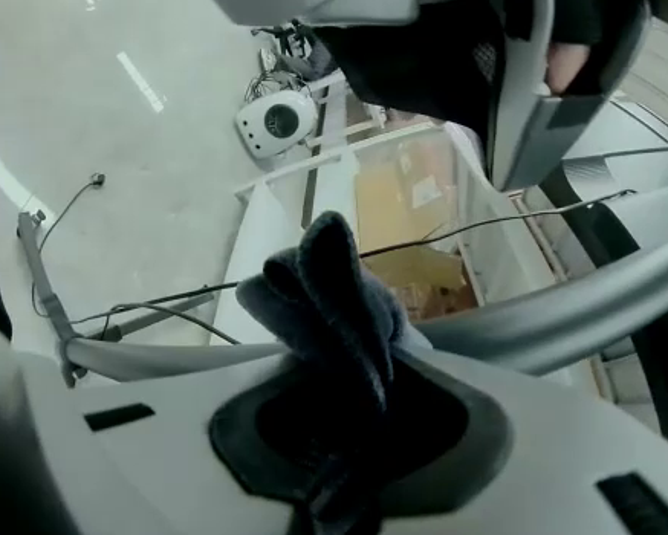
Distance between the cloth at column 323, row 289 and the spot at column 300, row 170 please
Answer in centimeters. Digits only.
101.0
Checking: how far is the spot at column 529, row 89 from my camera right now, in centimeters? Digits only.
5.3
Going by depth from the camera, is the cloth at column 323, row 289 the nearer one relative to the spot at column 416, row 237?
yes
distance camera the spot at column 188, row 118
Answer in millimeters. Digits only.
879
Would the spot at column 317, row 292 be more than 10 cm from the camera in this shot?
no
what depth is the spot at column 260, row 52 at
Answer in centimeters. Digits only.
147.7
